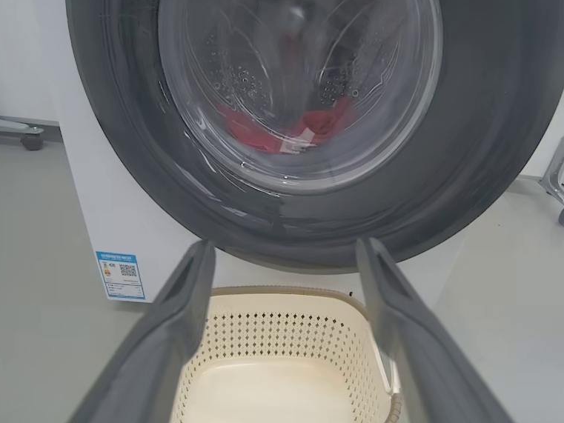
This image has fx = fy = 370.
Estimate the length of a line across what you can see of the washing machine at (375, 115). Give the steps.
Physical span ≈ 52.1 cm
Opposite edges: (58, 115), (551, 115)
Apparent span = 551 − 58 = 493 px
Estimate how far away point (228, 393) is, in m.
0.498
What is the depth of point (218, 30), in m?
0.434
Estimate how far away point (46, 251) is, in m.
0.724
